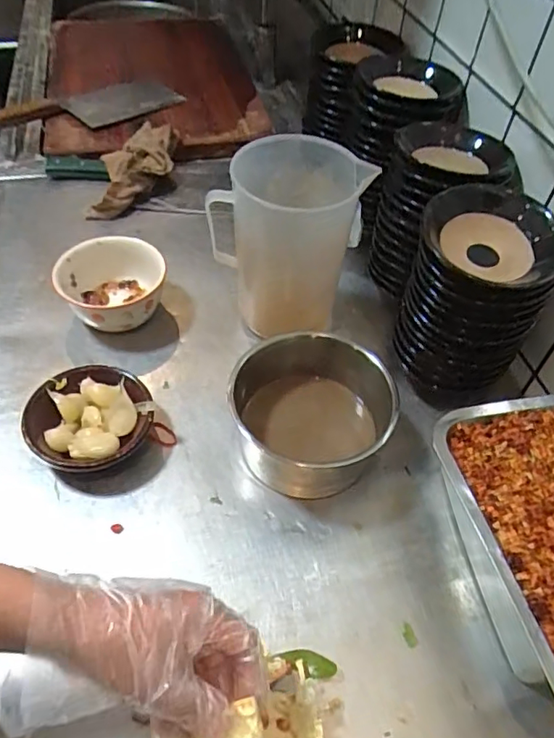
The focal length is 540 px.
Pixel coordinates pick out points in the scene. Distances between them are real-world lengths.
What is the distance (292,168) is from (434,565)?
0.42 m

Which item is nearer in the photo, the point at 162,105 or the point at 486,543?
the point at 486,543

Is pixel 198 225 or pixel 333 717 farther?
pixel 198 225

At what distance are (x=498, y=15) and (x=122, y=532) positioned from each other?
0.65m

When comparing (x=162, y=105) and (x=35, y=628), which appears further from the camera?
(x=162, y=105)

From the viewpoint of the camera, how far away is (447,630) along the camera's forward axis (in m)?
0.45

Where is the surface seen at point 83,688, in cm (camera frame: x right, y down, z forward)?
(-14.7, 24.2, 41.1)

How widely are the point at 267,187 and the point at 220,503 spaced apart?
0.34m

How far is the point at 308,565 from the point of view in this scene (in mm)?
484

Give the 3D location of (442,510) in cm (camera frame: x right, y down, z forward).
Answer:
(15.8, 13.6, 51.8)

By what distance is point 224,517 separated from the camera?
0.51m

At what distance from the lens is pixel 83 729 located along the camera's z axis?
397 millimetres

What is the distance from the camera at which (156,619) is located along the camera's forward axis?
0.32 meters

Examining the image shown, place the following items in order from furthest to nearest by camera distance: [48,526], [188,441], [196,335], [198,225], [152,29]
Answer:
1. [152,29]
2. [198,225]
3. [196,335]
4. [188,441]
5. [48,526]

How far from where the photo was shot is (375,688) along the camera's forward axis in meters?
0.42

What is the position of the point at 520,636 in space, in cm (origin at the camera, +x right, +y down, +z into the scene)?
(19.7, 21.7, 43.9)

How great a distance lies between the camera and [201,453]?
1.811 ft

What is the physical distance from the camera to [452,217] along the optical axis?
1.660 feet

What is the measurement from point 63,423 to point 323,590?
300mm

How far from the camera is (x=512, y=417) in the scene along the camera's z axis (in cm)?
47.2

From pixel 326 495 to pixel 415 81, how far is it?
494mm

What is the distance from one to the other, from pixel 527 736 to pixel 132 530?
357 mm

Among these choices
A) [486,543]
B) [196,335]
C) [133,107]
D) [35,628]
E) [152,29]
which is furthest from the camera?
[152,29]
